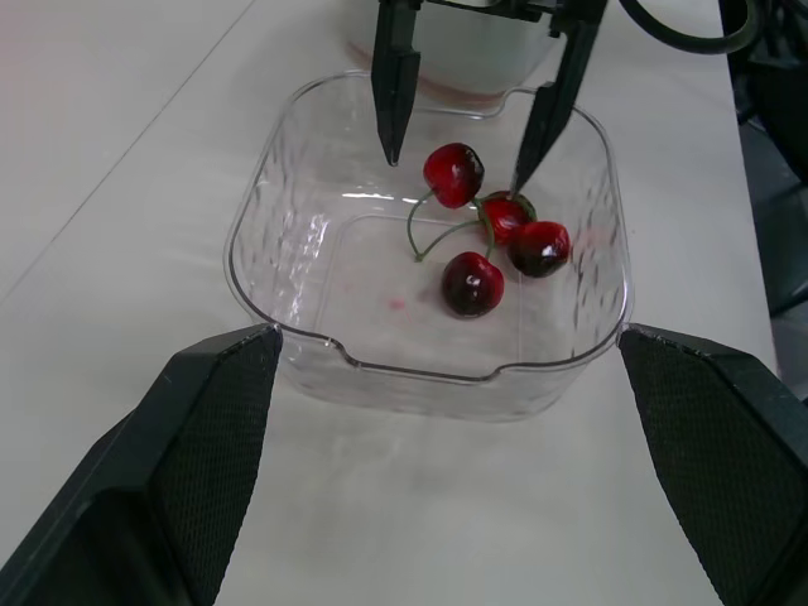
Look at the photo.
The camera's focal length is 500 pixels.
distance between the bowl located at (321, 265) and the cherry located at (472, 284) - 85 millimetres
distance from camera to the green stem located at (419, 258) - 274 millimetres
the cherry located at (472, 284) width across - 31 millimetres
